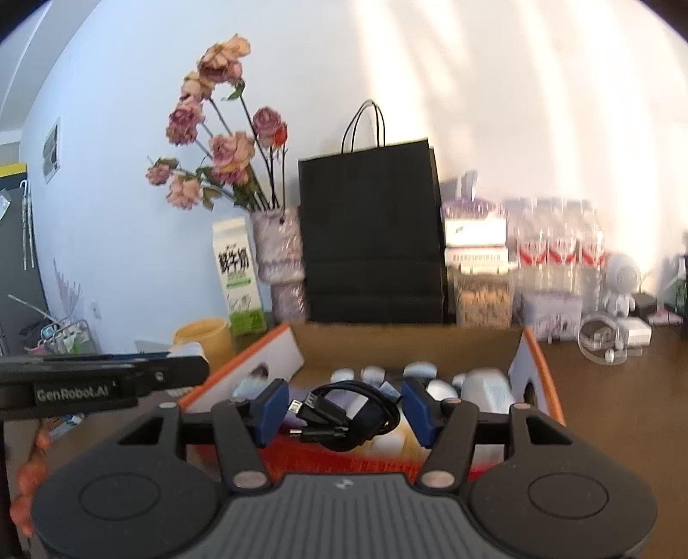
What's the camera's distance to the spot at (251, 145)?
50.3 cm
Q: distance between the spot at (94, 318) and the spot at (325, 426)?
176.5 cm
Which is closest to the camera between the spot at (192, 425) and the spot at (325, 426)?
the spot at (192, 425)
I'd like the distance from the camera to the spot at (94, 318).
131.2 cm
what depth is the spot at (142, 370) at
11.3 cm
Checking: how far is the spot at (87, 321) from my camera right now?
136.5 cm
Please estimate how far the spot at (251, 145) lies from the spot at (142, 370).
51.1 cm
